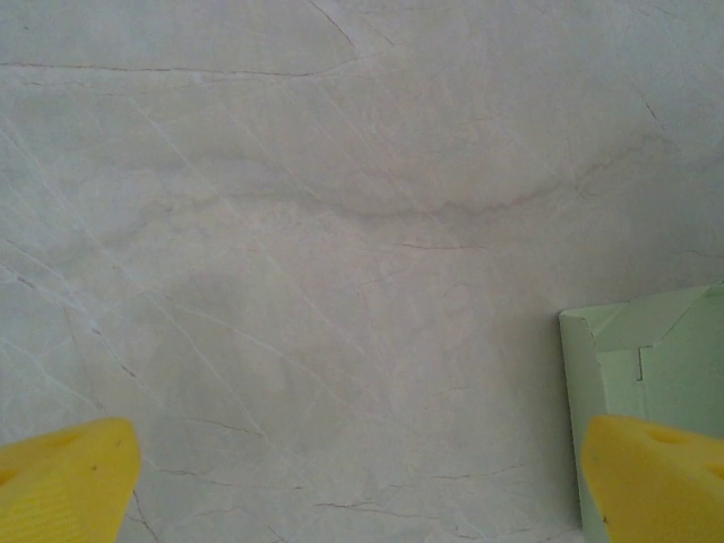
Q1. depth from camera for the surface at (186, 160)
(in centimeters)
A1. That's 14.7 centimeters.

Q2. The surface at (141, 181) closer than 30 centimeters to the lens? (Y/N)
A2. Y

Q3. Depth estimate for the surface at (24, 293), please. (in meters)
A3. That's 0.130 meters.

